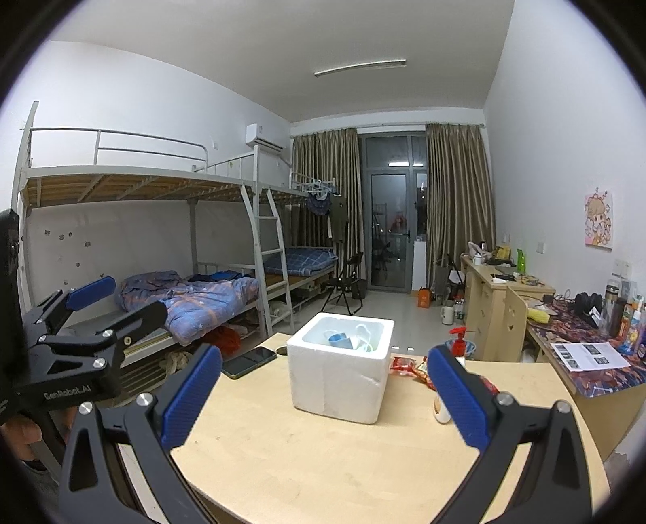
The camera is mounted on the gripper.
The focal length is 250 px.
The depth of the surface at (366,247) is 3.96 m.
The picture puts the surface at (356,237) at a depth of 3.89 m.
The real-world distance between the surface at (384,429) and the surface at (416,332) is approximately 2.26 m.
